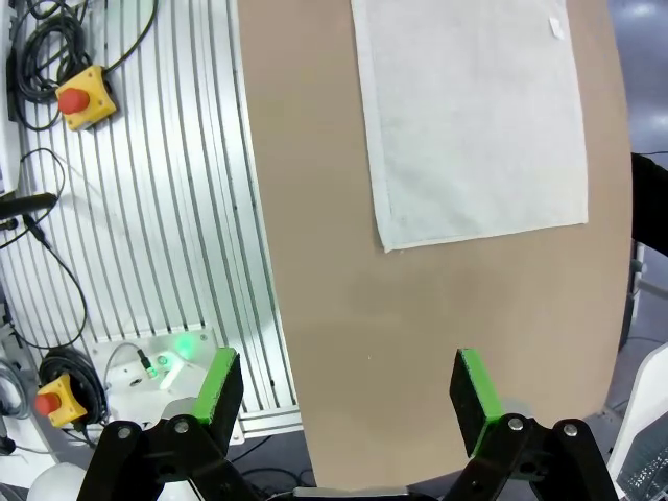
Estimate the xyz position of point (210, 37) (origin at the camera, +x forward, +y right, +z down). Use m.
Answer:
(0.488, -0.191, -0.338)

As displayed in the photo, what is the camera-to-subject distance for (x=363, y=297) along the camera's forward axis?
463 millimetres

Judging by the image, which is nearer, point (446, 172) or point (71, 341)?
point (446, 172)

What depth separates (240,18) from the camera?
1.200ft

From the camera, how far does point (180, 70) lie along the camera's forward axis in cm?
49.1

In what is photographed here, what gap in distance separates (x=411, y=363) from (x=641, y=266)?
1.787 meters

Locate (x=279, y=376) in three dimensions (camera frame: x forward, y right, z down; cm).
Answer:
(62.7, -9.7, 20.4)

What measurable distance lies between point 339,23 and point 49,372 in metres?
0.748

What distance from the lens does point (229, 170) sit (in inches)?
21.35

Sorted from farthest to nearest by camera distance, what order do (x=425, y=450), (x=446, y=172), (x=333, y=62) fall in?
(x=425, y=450)
(x=446, y=172)
(x=333, y=62)

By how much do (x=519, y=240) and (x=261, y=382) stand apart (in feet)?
1.553

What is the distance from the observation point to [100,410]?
56.7 cm

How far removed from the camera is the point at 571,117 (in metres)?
0.448

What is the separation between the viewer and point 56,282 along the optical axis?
533mm

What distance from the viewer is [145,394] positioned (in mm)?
498

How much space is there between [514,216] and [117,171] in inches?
23.11

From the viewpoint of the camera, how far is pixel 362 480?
0.537m

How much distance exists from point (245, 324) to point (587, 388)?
63.8 centimetres

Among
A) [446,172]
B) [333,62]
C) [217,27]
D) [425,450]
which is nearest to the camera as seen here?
[333,62]

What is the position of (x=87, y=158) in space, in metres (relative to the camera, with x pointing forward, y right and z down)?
(0.499, -0.396, -0.160)

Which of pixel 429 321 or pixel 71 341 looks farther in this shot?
pixel 71 341

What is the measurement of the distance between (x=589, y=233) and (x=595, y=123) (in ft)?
0.564
